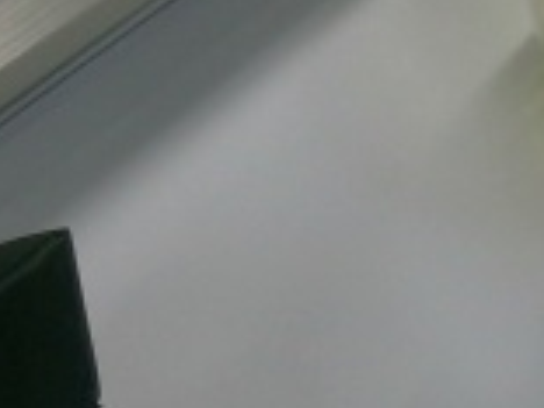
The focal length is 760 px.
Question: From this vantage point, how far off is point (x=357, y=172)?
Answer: approximately 19.3 cm

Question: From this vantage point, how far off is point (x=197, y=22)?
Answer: approximately 24.2 cm

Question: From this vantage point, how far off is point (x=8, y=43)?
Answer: approximately 22.5 cm

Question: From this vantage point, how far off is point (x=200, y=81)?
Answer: approximately 22.5 cm

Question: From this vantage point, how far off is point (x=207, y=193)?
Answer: approximately 19.8 cm

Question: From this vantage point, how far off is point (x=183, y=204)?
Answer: approximately 19.8 cm

